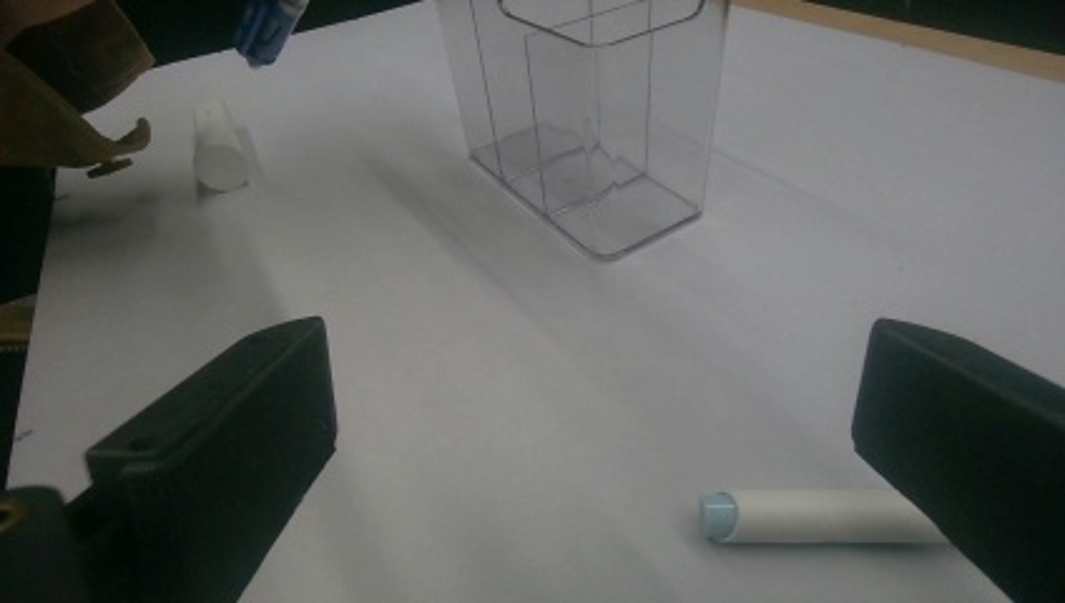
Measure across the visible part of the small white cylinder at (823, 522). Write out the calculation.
Physical size: about 1.2 cm
Edges: (823, 491), (823, 541)
Apparent size = 541 - 491 = 50 px
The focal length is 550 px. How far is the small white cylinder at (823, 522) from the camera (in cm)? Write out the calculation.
Distance = focal length * physical size / apparent size = 550 * 1.2 / 50 = 13.2 cm
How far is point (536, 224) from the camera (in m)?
0.25
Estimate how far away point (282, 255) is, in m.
0.26
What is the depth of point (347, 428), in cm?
17.9
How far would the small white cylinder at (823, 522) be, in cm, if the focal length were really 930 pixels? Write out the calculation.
Distance = focal length * physical size / apparent size = 930 * 1.2 / 50 = 22.3 cm
